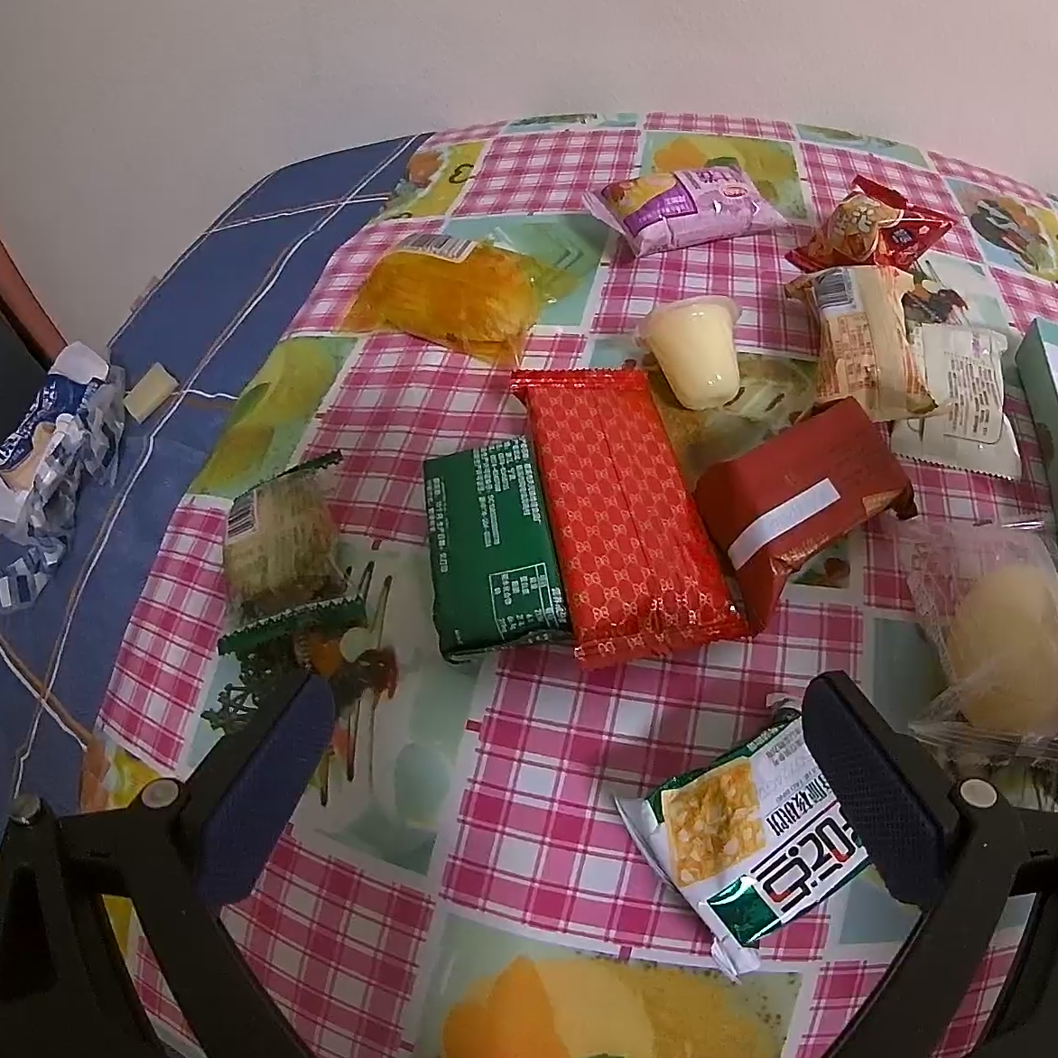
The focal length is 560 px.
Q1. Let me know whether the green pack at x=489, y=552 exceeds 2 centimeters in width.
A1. yes

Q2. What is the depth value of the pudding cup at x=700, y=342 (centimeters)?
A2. I'd say 20.7 centimeters.

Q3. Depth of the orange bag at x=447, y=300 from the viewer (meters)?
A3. Maybe 0.239 meters.

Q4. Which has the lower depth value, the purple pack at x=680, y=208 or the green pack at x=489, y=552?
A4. That would be the green pack.

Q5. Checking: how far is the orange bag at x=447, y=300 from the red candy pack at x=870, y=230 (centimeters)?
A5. Roughly 21.3 centimeters.

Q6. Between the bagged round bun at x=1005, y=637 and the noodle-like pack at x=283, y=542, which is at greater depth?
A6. The noodle-like pack lies farther out.

